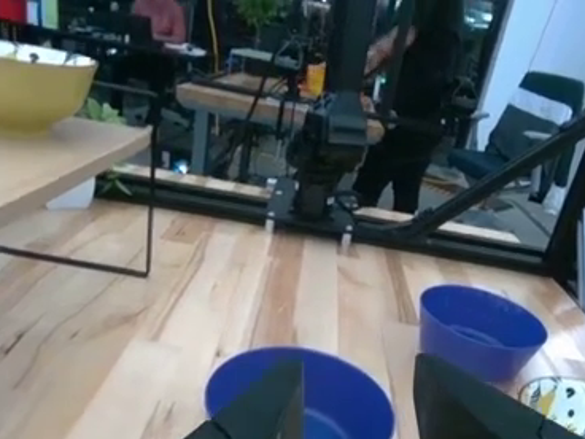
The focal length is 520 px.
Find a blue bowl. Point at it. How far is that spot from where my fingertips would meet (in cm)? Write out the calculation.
Where the fingertips would meet: pixel (364, 381), depth ≈ 11.0 cm
Blue bowl: pixel (488, 350), depth ≈ 45.2 cm
Ahead = object depth − fingertip depth = 45.2 − 11.0 = 34.2 cm
Right of the fingertips ≈ 14.1 cm
Down from the fingertips ≈ 3.3 cm
Straight-line distance = √(ahead² + right² + down²) = √(34.2² + 14.1² + 3.3²) = 37.1 cm
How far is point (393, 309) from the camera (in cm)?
58.3
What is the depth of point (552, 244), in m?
0.76
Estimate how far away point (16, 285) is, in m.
0.49
